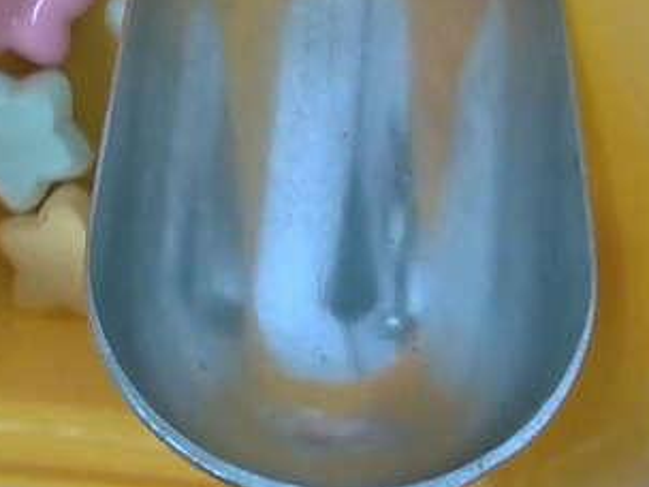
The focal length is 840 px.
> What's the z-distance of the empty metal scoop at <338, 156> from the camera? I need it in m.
Roughly 0.108 m
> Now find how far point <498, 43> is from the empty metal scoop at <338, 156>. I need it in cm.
Roughly 2.7 cm
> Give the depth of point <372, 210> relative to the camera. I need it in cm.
Roughly 10.6 cm
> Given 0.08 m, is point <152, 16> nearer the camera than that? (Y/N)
N
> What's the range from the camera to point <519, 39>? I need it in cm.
Roughly 11.2 cm
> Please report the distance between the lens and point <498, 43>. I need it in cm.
Roughly 11.3 cm
